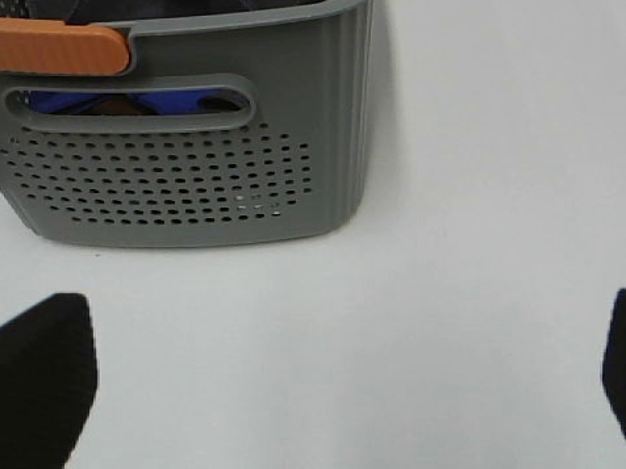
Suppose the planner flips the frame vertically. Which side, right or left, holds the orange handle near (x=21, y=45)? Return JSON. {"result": "left"}
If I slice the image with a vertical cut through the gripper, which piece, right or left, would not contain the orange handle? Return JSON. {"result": "right"}
